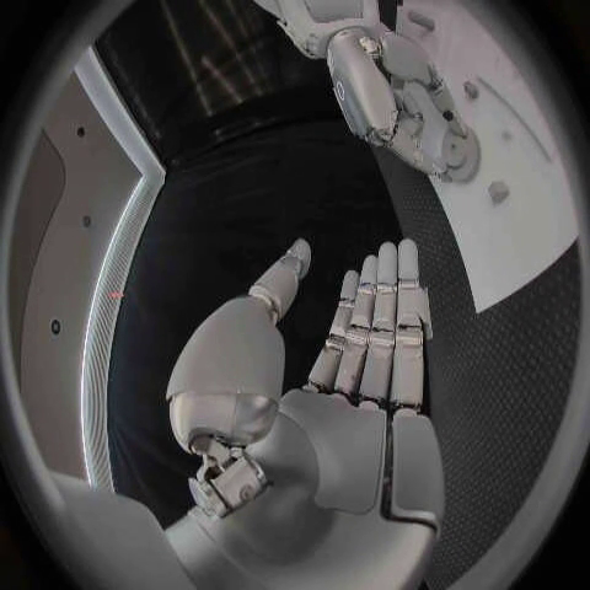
**Question:** Please tell me whether point (252,216) or point (173,203) is farther from the camera.
**Answer:** Point (173,203).

**Question:** Would you say point (164,177) lies more than 40 cm from where the camera is? Answer yes or no.
**Answer:** Yes.

**Question:** Need to know the nearer one: point (169,199) or point (253,246).
**Answer:** Point (253,246).

**Question:** please estimate depth for point (170,181)
(in cm)
**Answer:** Roughly 109.1 cm.

**Question:** Find the distance between point (263,114) and the camera. (in cm)
**Answer:** Roughly 98.3 cm.

**Question:** What's the as-the-crow-flies distance from point (173,203) to point (169,199), in cm?
**Answer:** Roughly 10.7 cm.

**Question:** Calculate the distance from point (253,246) to point (252,216). (in cm)
**Answer:** Roughly 15.2 cm.

